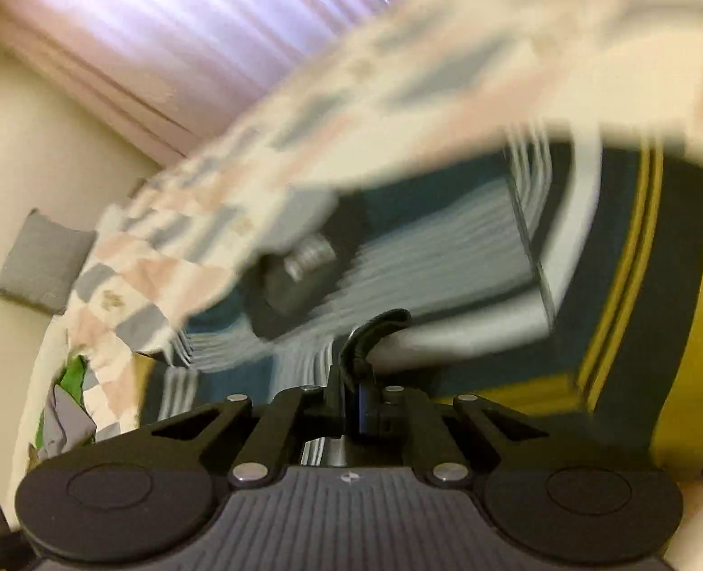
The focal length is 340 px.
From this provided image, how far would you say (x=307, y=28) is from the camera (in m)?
1.141

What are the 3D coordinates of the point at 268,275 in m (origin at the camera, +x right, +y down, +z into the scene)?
(-0.089, -0.011, 0.355)

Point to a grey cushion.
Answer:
(43, 262)

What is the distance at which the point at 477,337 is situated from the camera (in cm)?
16.3

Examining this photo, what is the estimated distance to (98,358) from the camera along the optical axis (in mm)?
625

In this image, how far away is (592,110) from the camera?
152 millimetres

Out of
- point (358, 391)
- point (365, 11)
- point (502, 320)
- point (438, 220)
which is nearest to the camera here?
point (358, 391)

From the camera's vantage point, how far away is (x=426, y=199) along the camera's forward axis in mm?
232

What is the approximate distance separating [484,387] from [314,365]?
12.1cm

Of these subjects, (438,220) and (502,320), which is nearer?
(502,320)

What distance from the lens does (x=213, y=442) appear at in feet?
0.212

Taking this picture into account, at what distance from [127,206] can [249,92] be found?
78.5 centimetres

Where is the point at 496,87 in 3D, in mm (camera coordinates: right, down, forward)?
(135, -187, 256)

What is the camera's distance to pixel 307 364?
235 mm

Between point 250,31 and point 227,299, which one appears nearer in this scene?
point 227,299

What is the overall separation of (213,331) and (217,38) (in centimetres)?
146.3

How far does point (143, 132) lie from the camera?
147.1cm

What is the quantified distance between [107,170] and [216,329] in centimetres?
178.4
